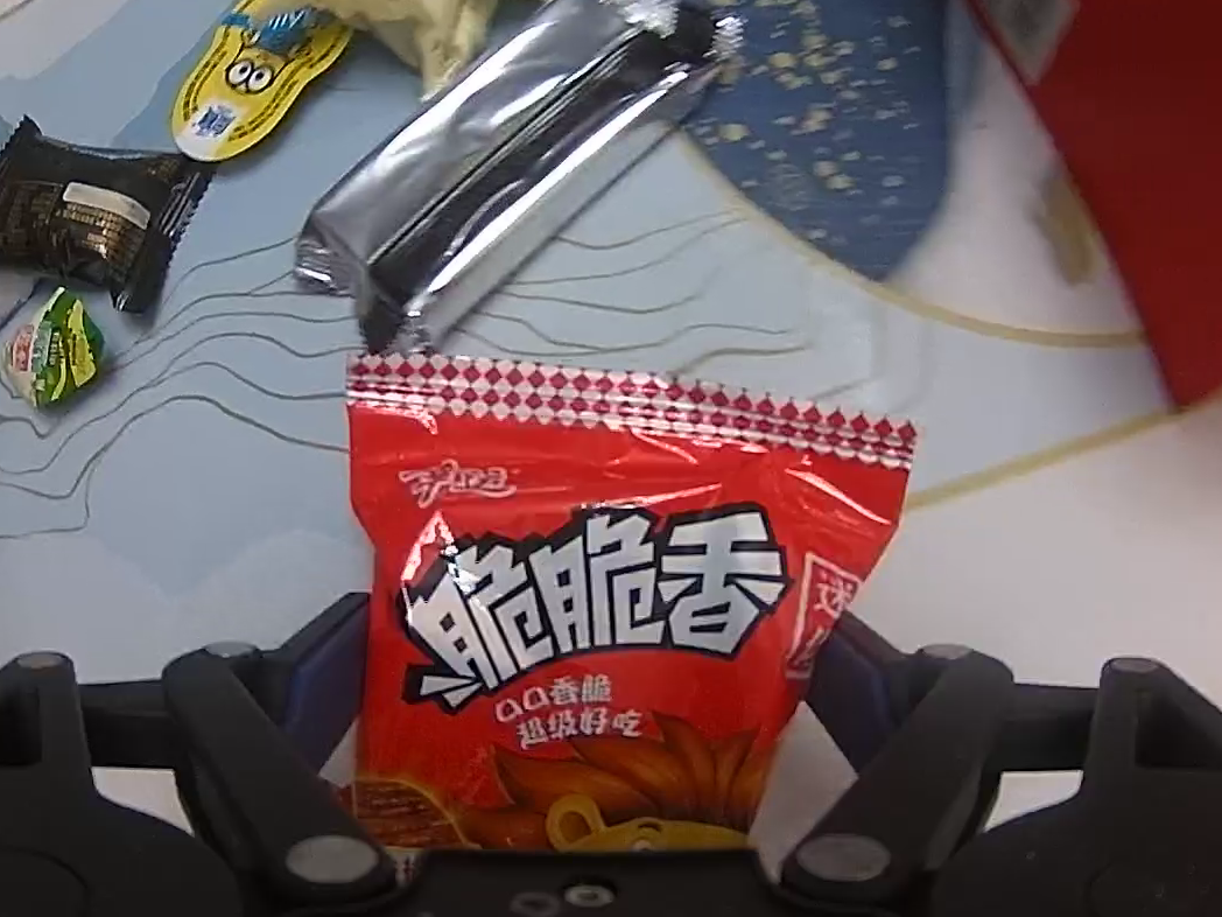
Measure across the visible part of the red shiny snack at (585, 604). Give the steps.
Actual size ≈ 7.1 cm
Endpoints: (372, 601), (845, 608)
Apparent size = √((845 − 372)² + (608 − 601)²) = 473 px
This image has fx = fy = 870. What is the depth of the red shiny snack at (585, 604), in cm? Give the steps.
Distance = focal length × actual size / apparent size = 870 × 7.1 / 473 = 13.1 cm
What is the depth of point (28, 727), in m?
0.072
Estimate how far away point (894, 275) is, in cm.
20.8
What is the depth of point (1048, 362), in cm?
19.7
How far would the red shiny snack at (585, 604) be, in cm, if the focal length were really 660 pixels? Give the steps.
Distance = focal length × actual size / apparent size = 660 × 7.1 / 473 = 9.9 cm
